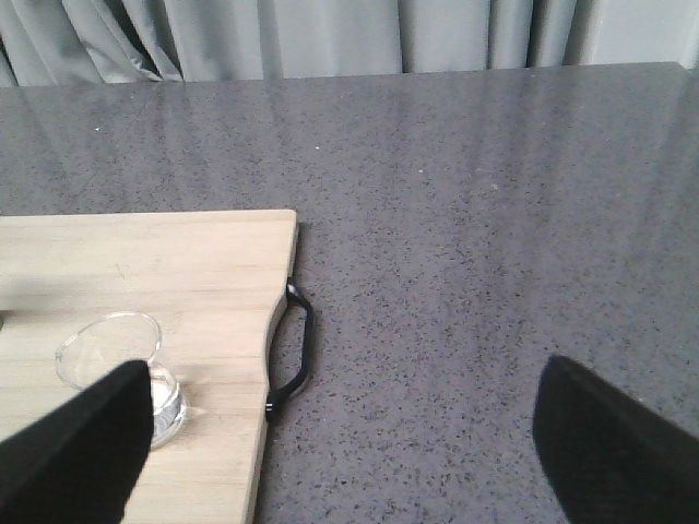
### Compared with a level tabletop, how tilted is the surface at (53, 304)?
approx. 1 deg

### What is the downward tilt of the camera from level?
approx. 41 deg

